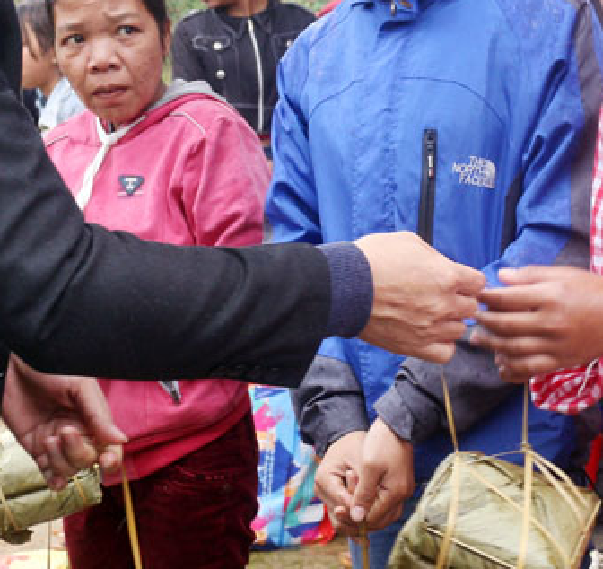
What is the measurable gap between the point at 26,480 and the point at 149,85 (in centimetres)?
101

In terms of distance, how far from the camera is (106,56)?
2979 mm

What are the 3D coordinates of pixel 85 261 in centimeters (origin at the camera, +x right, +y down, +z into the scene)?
(-28, -3, 157)

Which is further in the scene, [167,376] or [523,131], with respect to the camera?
[523,131]

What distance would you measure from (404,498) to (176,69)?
362cm

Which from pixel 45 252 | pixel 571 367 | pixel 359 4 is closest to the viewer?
pixel 45 252

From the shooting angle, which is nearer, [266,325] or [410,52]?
[266,325]

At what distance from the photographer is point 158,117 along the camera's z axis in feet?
9.82

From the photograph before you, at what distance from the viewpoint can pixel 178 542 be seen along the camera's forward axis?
2.84m

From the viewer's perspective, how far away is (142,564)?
9.58 ft

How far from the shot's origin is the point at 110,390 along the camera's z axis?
2.88m

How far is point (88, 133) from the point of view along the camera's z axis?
315 centimetres

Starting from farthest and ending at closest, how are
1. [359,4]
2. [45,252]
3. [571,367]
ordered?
[359,4] → [571,367] → [45,252]

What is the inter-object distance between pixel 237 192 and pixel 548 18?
92 cm

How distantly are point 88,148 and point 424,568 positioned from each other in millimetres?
1594

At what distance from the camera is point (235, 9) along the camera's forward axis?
5.63 meters

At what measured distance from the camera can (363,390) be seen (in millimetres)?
2387

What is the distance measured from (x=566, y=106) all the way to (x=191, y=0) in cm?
1935

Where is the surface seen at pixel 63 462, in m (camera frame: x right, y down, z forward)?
(-0.41, 0.31, 2.17)

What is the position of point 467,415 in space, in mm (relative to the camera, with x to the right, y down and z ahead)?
(287, 225, 2198)

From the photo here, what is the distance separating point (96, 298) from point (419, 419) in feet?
2.64

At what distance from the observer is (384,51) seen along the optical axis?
7.57ft
